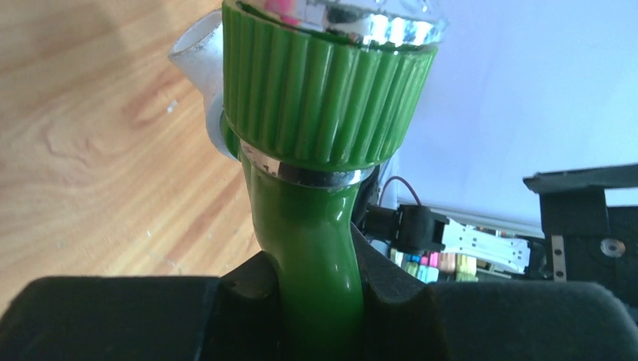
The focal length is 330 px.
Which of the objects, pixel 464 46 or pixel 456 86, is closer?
pixel 464 46

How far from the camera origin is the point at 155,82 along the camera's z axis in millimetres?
189

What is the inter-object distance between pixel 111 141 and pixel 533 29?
2.292 ft

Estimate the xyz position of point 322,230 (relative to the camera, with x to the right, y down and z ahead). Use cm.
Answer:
(-0.1, 1.1, 7.9)

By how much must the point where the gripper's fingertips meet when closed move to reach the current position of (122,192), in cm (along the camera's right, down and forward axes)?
(-11.3, -1.3, 3.1)

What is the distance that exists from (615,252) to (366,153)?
331mm

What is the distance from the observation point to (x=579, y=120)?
0.66 meters

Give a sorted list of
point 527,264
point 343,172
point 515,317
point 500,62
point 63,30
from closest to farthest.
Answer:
point 515,317 < point 343,172 < point 63,30 < point 527,264 < point 500,62

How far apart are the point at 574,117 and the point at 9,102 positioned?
83.6 centimetres

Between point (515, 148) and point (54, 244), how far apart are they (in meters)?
0.83

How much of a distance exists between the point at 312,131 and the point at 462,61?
0.71m

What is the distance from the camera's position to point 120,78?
16.9cm

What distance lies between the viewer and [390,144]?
0.08 meters

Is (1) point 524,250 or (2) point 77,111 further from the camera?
(1) point 524,250

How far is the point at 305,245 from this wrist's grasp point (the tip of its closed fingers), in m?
0.07

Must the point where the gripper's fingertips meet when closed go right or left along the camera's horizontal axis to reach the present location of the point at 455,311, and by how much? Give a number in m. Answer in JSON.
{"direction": "right", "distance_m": 0.019}

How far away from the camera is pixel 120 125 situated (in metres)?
0.17

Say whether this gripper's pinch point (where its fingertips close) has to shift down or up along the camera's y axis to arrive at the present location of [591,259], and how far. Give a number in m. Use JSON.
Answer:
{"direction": "down", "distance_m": 0.051}

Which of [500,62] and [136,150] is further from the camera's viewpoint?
[500,62]

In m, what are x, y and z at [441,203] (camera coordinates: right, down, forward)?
(0.340, 0.057, 0.948)

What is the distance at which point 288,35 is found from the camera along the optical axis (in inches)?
2.44

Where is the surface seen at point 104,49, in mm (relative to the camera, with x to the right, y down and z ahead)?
(-110, -67, 160)

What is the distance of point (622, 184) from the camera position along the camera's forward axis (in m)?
0.27

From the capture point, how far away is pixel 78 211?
161mm

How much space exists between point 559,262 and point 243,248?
297 mm

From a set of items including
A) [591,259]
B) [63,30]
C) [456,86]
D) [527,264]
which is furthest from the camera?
[456,86]

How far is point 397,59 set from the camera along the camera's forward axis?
0.216 feet
